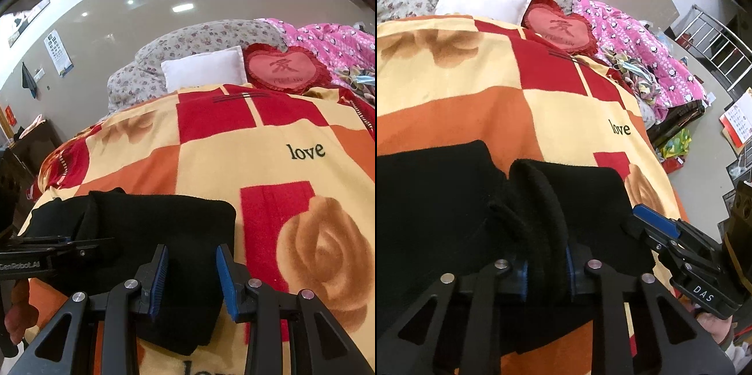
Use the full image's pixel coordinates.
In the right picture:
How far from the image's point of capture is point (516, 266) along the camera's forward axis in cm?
7.8

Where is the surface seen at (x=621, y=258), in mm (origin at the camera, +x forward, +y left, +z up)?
(149, -54, -64)

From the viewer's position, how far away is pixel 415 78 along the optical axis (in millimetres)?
121

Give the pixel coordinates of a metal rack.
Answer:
(736, 66)

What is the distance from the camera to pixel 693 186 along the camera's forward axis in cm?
161.4

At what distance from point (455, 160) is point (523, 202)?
59 mm

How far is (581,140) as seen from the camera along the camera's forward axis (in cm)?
23.6

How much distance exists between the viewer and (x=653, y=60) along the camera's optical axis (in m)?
0.75

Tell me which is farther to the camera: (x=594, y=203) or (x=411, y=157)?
(x=594, y=203)

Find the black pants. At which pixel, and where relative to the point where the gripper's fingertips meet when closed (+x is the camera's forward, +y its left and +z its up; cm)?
[404,207], offset (-5.2, 8.7, 2.3)

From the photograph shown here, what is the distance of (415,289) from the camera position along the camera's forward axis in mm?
67

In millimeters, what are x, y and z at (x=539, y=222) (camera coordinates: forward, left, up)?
(107, 15, -21)

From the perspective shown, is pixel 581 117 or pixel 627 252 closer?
pixel 627 252

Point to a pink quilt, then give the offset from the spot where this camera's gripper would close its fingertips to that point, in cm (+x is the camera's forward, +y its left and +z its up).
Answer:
(641,52), offset (64.7, -50.9, 85.2)

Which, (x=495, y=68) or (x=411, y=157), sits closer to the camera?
(x=411, y=157)

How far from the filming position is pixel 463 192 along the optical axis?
104mm

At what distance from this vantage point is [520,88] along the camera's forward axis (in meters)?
0.20

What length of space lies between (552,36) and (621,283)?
88.9 centimetres

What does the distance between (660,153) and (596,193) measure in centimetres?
171.1

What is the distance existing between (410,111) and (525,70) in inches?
6.24
